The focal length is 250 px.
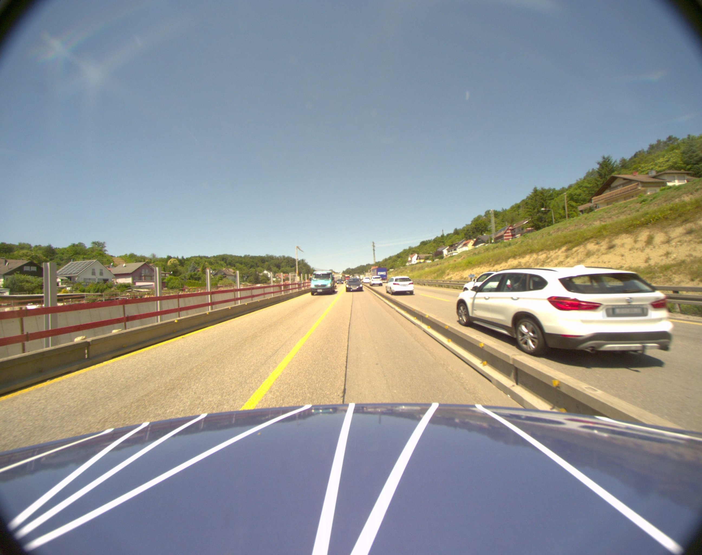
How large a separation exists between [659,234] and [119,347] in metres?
25.3

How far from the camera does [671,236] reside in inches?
540

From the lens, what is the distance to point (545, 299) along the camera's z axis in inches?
163

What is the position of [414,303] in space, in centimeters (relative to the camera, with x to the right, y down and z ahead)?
(360, 136, 1439)

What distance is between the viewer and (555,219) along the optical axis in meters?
62.6

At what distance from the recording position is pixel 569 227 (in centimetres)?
4065

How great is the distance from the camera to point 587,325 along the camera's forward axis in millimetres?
3252

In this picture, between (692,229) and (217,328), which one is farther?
(692,229)

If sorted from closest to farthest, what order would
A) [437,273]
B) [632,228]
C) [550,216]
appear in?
[632,228] < [437,273] < [550,216]

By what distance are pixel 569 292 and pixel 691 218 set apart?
18.8 metres

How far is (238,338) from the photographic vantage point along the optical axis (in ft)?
23.6

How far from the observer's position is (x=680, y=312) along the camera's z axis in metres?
2.56

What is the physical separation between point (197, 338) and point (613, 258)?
887 inches

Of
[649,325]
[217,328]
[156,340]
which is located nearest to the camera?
[649,325]

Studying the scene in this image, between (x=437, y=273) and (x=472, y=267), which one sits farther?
(x=437, y=273)

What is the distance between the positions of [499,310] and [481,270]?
28.2 m

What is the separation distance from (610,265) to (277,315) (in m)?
19.7

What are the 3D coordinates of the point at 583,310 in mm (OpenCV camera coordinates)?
(3231, 417, 3442)

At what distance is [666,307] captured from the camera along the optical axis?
105 inches

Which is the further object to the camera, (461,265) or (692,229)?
(461,265)

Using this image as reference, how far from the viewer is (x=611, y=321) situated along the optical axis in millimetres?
3001

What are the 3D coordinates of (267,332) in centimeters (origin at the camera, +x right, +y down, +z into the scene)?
(-269, 167, 781)

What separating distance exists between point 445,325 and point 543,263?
62.3ft
